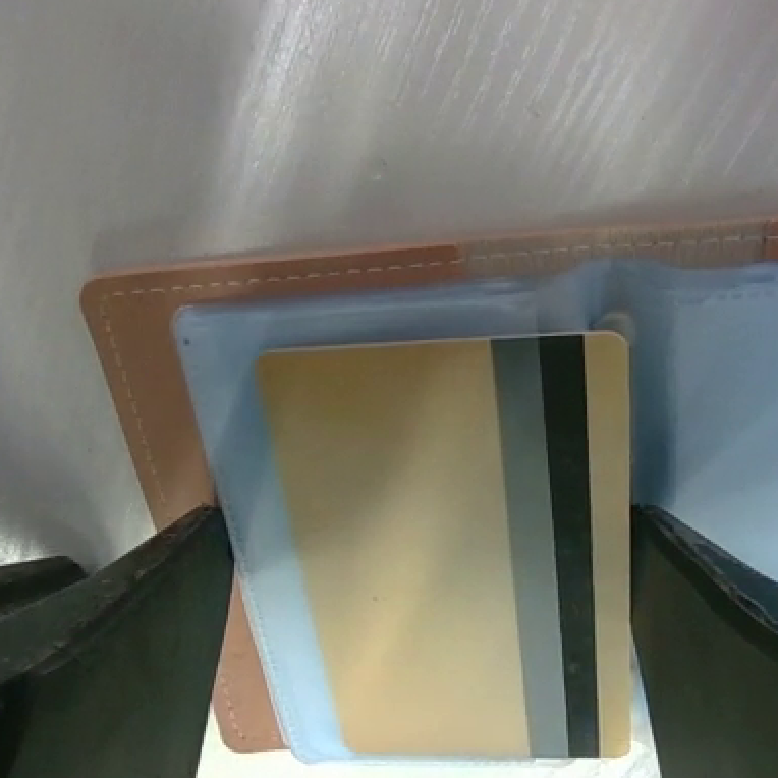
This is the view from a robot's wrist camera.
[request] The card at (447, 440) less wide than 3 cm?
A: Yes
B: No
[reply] B: No
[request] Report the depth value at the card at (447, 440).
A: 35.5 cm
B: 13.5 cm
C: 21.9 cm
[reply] B: 13.5 cm
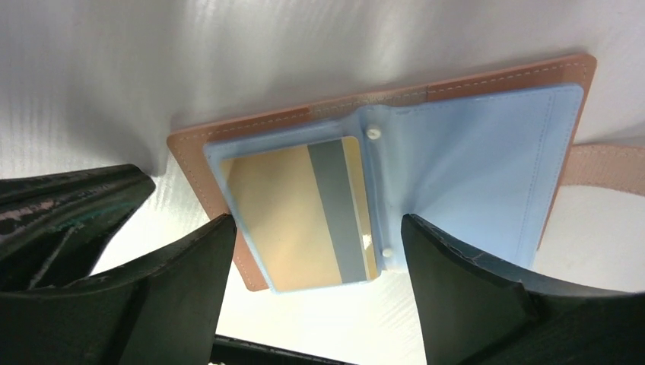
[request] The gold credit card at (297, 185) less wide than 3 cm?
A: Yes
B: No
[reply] B: No
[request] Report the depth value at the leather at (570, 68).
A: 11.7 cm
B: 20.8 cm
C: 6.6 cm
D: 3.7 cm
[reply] A: 11.7 cm
